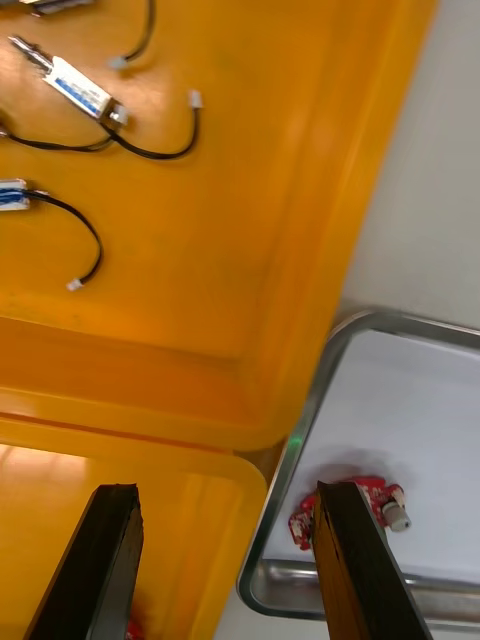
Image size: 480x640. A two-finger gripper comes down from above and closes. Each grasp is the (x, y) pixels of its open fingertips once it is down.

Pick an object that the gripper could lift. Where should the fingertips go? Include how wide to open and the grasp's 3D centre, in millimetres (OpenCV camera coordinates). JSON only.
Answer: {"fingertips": [[113, 32], [149, 82]], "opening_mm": 27, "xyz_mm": [-50, -129, 199]}

